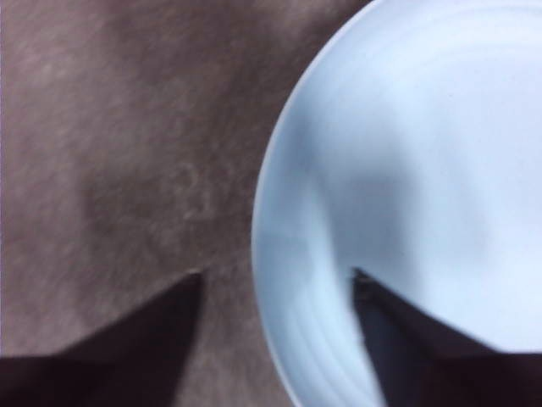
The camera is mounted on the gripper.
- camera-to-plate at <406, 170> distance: 155 mm.
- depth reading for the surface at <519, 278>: 155 mm.
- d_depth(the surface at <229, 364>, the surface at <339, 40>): 21 mm.
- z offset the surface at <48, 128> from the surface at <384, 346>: 51 mm.
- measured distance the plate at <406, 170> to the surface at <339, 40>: 57 mm.
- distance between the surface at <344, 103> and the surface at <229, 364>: 112 mm.
